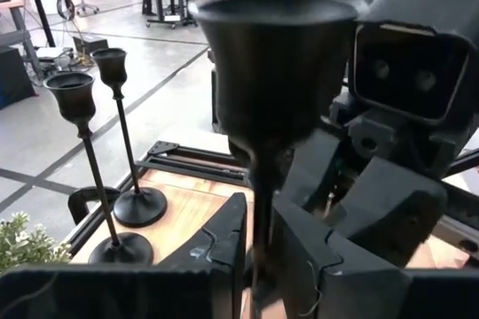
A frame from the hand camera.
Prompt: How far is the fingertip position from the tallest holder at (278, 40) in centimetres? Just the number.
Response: 6.8

